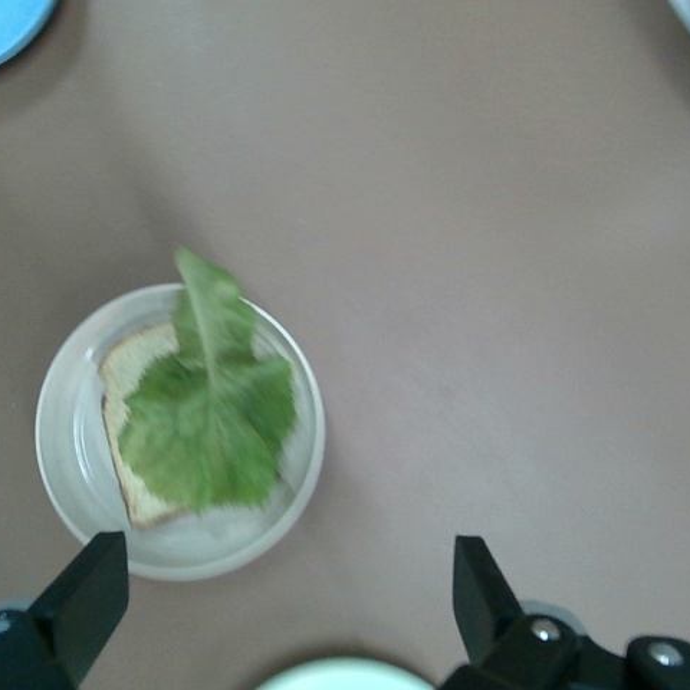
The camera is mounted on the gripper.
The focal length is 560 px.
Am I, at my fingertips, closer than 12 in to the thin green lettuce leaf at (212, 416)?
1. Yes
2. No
1. Yes
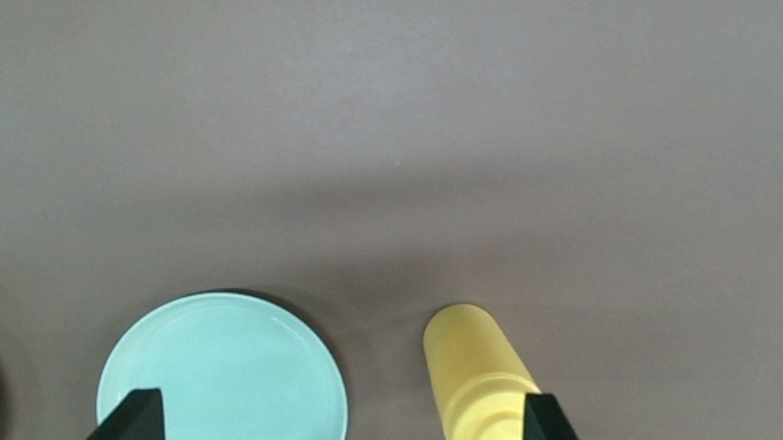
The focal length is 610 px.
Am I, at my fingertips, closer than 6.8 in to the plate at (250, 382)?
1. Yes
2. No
2. No
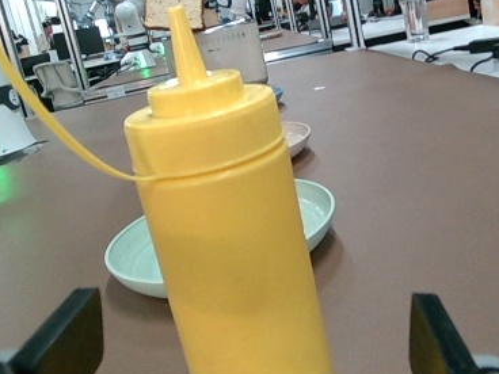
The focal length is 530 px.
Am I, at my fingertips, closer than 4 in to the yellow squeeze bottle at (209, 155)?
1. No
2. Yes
2. Yes
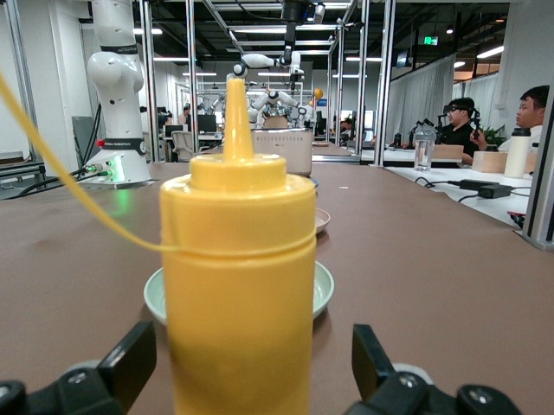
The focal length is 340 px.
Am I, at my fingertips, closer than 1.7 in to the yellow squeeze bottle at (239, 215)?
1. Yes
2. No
2. No
